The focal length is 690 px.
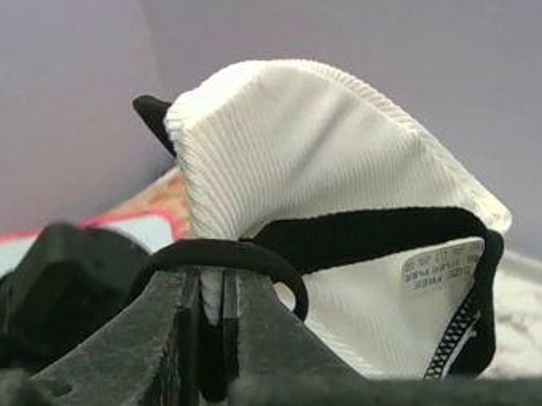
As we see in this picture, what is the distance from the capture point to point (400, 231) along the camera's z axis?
18.3 cm

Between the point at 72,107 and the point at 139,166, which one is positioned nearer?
the point at 72,107

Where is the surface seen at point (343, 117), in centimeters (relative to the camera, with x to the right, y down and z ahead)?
(1.7, -2.1, 16.7)

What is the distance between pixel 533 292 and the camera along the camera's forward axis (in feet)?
2.57

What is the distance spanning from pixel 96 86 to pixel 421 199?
2.819 ft

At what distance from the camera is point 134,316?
3.99 inches

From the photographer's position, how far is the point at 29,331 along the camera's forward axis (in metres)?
0.36

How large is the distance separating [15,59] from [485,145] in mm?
585

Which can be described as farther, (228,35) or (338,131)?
(228,35)

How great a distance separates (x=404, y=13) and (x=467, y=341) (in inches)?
24.37

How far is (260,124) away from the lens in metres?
0.15

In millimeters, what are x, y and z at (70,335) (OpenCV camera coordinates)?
(-106, 70, 366)

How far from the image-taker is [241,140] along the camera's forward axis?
0.485 feet

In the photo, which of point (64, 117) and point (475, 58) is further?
point (64, 117)

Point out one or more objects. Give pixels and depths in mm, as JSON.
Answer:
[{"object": "bra", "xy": [333, 182], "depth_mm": 168}]

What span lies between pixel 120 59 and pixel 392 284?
0.89m

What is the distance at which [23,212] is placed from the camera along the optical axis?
93.0 centimetres

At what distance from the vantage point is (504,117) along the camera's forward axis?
0.76 meters
